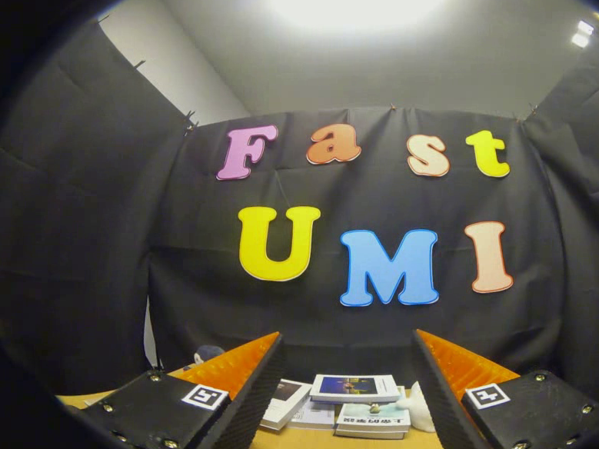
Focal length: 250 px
Q: Please report the distance between the lens and the spot at pixel (263, 102). Round it. Reply in plain English.
A: The picture puts the spot at pixel (263, 102) at a depth of 2.41 m.
Q: whats closer to the camera the spot at pixel (394, 203) or the spot at pixel (471, 83)
Reply in plain English.
A: Between the spot at pixel (394, 203) and the spot at pixel (471, 83), the one closer to the camera is the spot at pixel (394, 203).
Q: Between the spot at pixel (365, 243) and the spot at pixel (457, 79), which is nearer the lens? Reply in plain English.
A: In the depth comparison of the spot at pixel (457, 79) and the spot at pixel (365, 243), the closer one is the spot at pixel (365, 243).
Q: Camera-to-spot at pixel (511, 231) range? Round it. Reply in plain English.
A: The distance from the camera to the spot at pixel (511, 231) is 0.73 m.
Q: What's the camera depth reading for the spot at pixel (424, 217)? Round it. Reply in plain English.
A: The range from the camera to the spot at pixel (424, 217) is 0.87 m.
